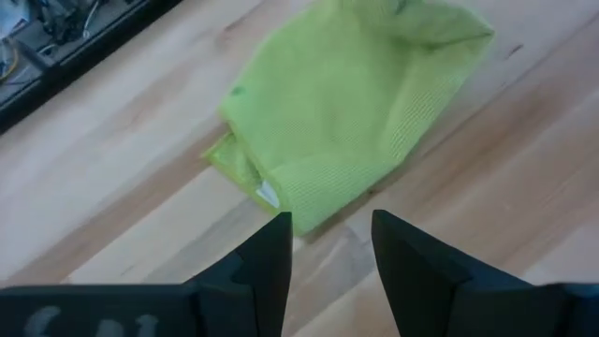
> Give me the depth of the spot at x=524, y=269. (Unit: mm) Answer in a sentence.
The spot at x=524, y=269 is at a depth of 145 mm.
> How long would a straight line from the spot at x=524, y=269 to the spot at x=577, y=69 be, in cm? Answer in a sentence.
The direct distance between the spot at x=524, y=269 and the spot at x=577, y=69 works out to 12.7 cm.
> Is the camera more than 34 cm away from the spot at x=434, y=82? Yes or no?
No
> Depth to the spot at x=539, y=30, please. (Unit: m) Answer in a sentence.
The spot at x=539, y=30 is at a depth of 0.199 m.
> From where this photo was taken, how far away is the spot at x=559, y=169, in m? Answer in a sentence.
Measured from the camera, the spot at x=559, y=169 is 0.159 m away.
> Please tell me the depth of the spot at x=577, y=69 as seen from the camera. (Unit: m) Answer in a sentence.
Seen from the camera, the spot at x=577, y=69 lies at a depth of 0.180 m.
